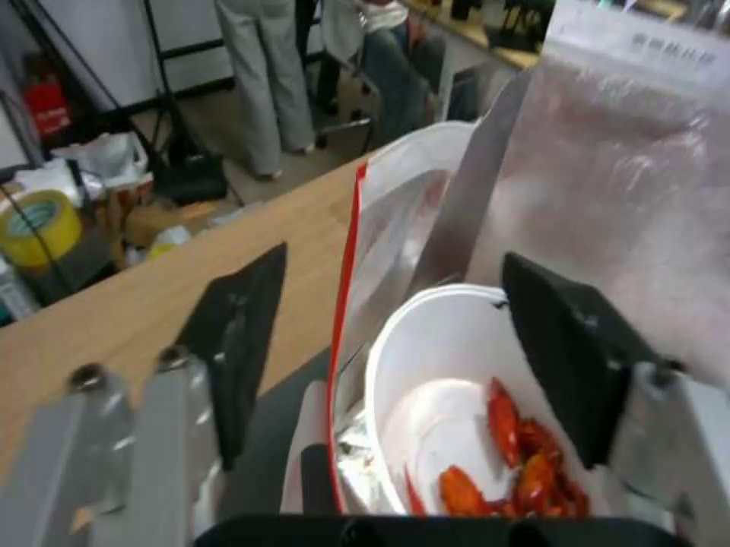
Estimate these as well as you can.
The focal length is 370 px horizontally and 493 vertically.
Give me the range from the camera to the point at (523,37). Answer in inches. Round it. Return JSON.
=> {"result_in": 50}
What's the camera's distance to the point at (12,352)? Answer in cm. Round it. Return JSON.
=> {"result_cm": 46}
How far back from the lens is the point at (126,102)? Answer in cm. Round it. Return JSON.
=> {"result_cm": 231}
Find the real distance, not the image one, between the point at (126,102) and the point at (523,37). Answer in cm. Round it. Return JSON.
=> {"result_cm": 232}
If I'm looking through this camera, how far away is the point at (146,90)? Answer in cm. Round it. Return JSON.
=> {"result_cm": 233}
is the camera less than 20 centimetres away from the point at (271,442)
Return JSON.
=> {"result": false}
